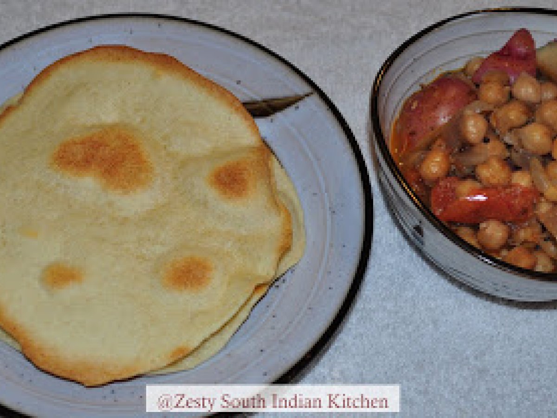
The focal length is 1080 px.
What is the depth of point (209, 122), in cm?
58.7
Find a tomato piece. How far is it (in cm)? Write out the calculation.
Location: (482, 203)
Endpoints: (431, 201), (534, 204)
Size in pixels = sqrt((534 - 431)^2 + (204 - 201)^2) = 103 px
Actual size ≈ 5.5 cm
Depth = focal length * actual size / size in pixels = 1080 * 5.5 / 103 = 57.7 cm
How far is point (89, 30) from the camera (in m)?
0.631
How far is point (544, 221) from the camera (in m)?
0.568
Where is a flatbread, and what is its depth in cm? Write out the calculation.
Location: (261, 290)
Endpoints: (191, 368), (298, 198)
Size in pixels = sqrt((298 - 191)^2 + (368 - 198)^2) = 201 px
Actual size ≈ 10.2 cm
Depth = focal length * actual size / size in pixels = 1080 * 10.2 / 201 = 54.8 cm
